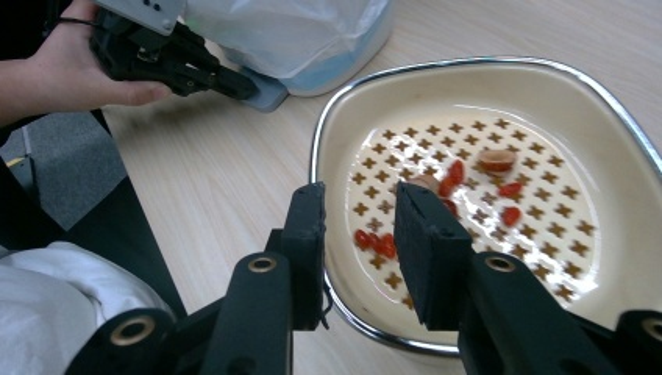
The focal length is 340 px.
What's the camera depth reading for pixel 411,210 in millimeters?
approximately 90 millimeters

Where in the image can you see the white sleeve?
69,299

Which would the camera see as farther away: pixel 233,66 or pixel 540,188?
pixel 233,66

